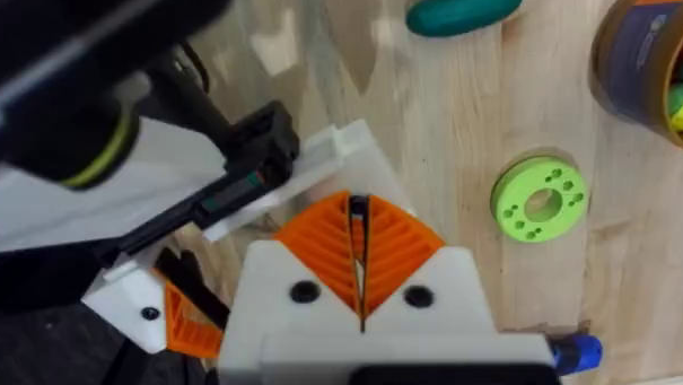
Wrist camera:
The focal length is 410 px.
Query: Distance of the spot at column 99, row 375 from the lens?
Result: Approximately 66.9 inches.
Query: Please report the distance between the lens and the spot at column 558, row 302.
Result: Approximately 18.8 inches.
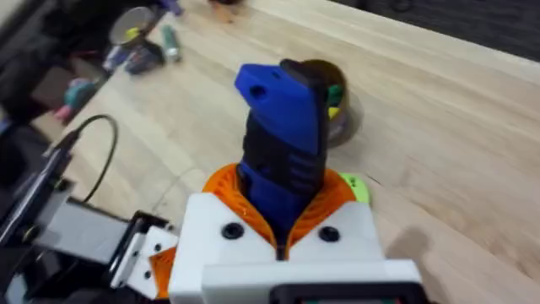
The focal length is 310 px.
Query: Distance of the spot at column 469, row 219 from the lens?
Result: Approximately 18.0 inches.
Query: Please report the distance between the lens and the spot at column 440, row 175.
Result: Approximately 19.5 inches.
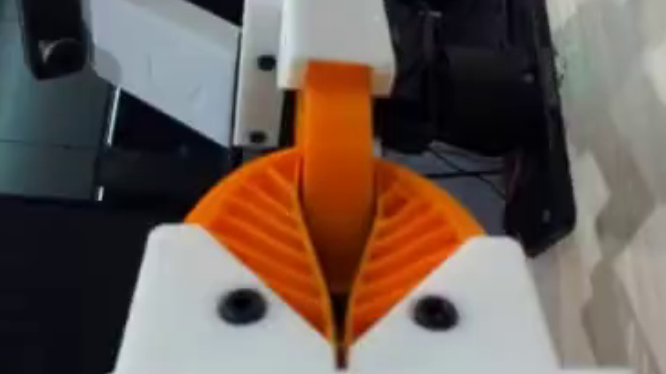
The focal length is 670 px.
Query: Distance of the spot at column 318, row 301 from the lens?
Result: Approximately 5.5 inches.
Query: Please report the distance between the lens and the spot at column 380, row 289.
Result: Approximately 5.6 inches.
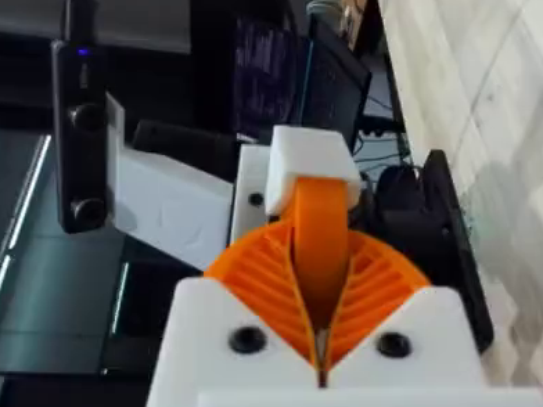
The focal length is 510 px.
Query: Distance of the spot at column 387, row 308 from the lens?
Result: Approximately 6.2 inches.
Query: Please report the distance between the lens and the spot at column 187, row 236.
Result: Approximately 12.2 inches.
